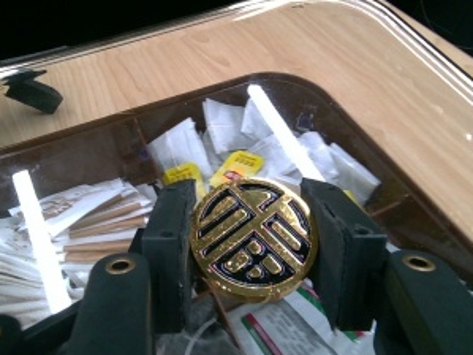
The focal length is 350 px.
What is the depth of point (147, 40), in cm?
38.0
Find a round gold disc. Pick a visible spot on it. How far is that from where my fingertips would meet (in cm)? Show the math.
Where the fingertips would meet: at (244, 200), depth ≈ 11.2 cm
Round gold disc: at (252, 230), depth ≈ 8.9 cm
Ahead = object depth - fingertip depth = 8.9 - 11.2 = -2.3 cm
Right of the fingertips ≈ 0.0 cm
Down from the fingertips ≈ 0.6 cm
Distance = sqrt(ahead^2 + right^2 + down^2) = sqrt((-2.3)^2 + 0.0^2 + 0.6^2) = 2.4 cm
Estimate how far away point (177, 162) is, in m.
0.227
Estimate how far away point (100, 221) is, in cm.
20.3
